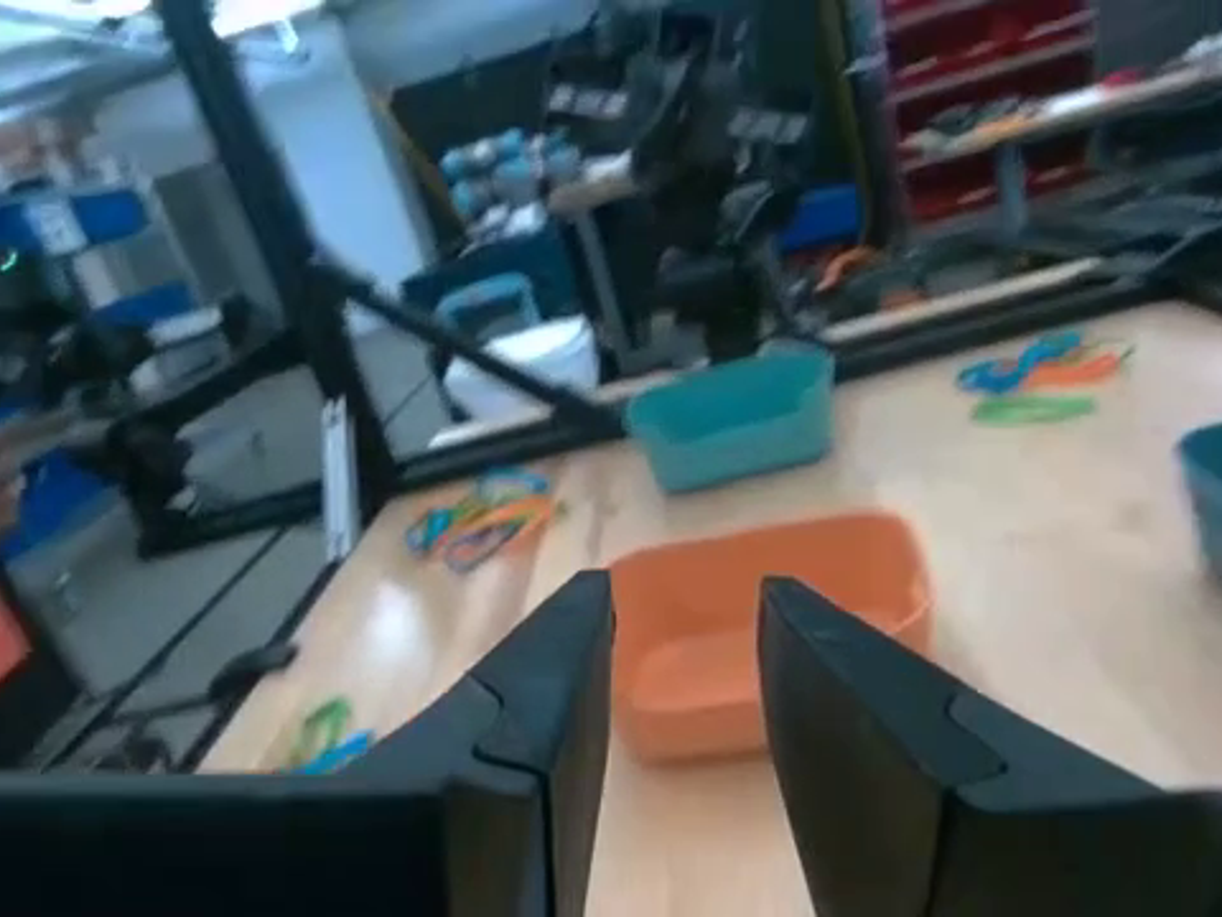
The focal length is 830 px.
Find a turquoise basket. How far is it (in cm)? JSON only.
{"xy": [703, 419], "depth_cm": 68.8}
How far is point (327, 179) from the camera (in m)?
3.978
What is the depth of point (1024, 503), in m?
0.471
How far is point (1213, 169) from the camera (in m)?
3.410
